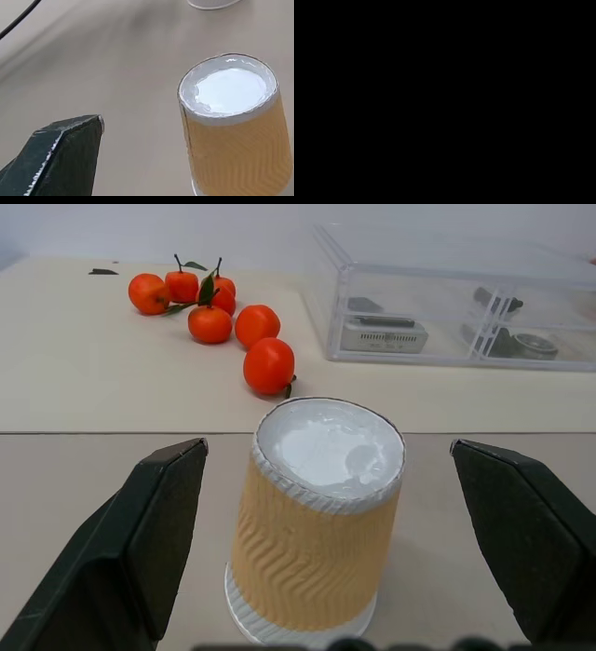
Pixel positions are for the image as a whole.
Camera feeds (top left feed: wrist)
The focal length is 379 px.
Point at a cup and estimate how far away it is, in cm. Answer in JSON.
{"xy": [239, 143], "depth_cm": 19.2}
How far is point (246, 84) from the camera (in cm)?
20.3
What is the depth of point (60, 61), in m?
0.416
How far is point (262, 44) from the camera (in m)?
0.367
